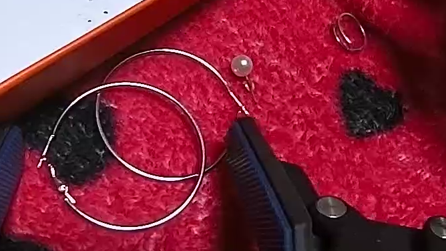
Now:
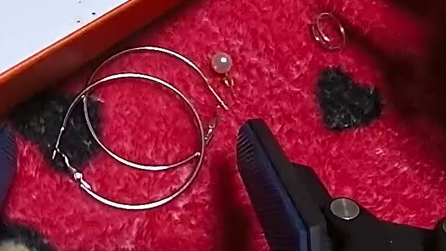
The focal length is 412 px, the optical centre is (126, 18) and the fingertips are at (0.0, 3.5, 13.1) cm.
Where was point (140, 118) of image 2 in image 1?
[157, 125]
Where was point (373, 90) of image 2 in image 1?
[395, 94]
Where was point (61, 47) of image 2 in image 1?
[70, 51]
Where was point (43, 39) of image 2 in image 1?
[50, 40]
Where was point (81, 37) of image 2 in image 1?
[92, 39]
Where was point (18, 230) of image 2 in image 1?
[26, 247]
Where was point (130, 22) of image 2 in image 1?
[145, 22]
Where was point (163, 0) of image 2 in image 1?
out of view
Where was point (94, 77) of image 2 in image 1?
[107, 80]
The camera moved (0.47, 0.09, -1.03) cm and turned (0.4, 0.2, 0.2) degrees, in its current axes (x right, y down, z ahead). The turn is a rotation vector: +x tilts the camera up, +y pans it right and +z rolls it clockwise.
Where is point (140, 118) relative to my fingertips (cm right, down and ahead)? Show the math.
In image 1: (157, 125)
Lens distortion: small
Without the rotation = (157, 125) rotated by (-0.4, -0.2, -0.2) degrees = (156, 128)
Parallax in x = 156 − 140 = 16 px
Pixels from centre = 156 − 126 = 30 px
Depth = (focal length × move right − pixels from centre × move ahead) ÷ parallax = (412 × 0.47 − 30 × (-1.03)) ÷ 16 = (193.64 − (-30.9)) ÷ 16 = 224.54 ÷ 16 = 14.0 cm
Right of the camera = (x − centre x) × depth ÷ focal length = (140 − 126) × 14.0 ÷ 412 = 0.5 cm
Down from the camera = (y − centre y) × depth ÷ focal length = (118 − 18) × 14.0 ÷ 412 = 3.4 cm
From the fingertips = (right, down, depth) − fingertips = (0.5, 3.4, 14.0) − (0.0, 3.5, 13.1) = (0.5, -0.1, 0.9) cm
Between the fingers? maybe
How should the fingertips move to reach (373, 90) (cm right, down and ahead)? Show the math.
In image 1: (395, 94)
Lens distortion: too large to triangulate
Depth ≈ 15.2 cm
Right of the camera ≈ 10.6 cm
Down from the camera ≈ 3.1 cm
From the fingertips = (right, down, depth) − fingertips = (10.6, 3.1, 15.2) − (0.0, 3.5, 13.1) = (10.6, -0.4, 2.1) cm
Between the fingers? no
